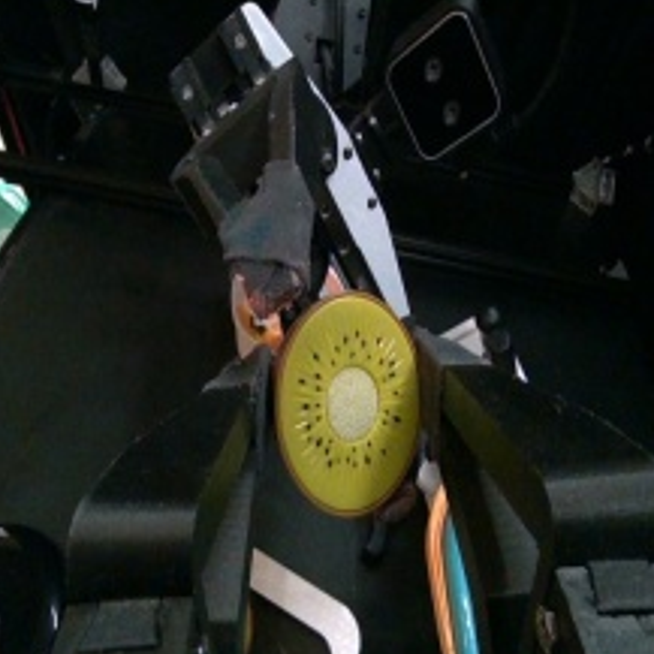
* **the surface at (649, 534) distance from viewpoint:** 2.9 in.
* **Euclidean the surface at (233, 628)–the surface at (559, 586):** 2.5 in.
* **more distant: the surface at (82, 314) or the surface at (553, 441):** The surface at (82, 314).
* **lens-to-surface at (628, 275) distance:** 24.5 in.
